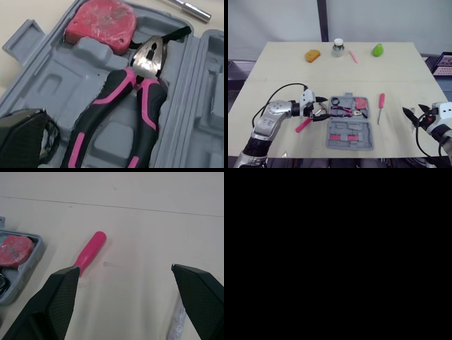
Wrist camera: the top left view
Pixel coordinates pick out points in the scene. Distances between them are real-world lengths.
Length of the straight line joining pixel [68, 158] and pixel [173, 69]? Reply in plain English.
~4.8 inches
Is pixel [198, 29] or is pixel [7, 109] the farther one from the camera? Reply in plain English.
I think pixel [198, 29].
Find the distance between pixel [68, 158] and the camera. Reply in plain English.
Its depth is about 7.4 inches.
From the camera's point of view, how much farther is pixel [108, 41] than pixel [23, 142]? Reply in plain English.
It's 7.5 inches farther away.
